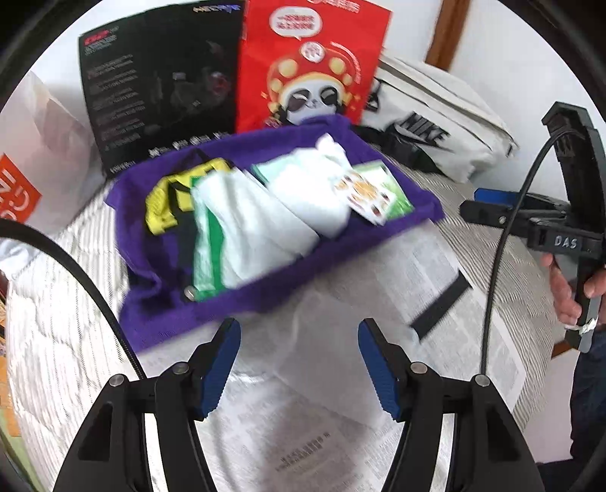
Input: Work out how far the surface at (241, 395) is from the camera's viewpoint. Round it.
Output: It's roughly 0.14 m from the lens.
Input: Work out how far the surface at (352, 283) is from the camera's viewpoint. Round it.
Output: It's roughly 0.21 m from the lens.
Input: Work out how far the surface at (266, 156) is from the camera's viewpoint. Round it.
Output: It's roughly 0.28 m from the lens.
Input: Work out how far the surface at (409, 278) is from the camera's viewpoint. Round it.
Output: It's roughly 0.22 m from the lens.
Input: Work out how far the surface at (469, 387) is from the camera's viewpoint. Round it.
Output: It's roughly 0.06 m from the lens.
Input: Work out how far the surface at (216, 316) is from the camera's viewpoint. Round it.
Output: It's roughly 0.15 m from the lens.
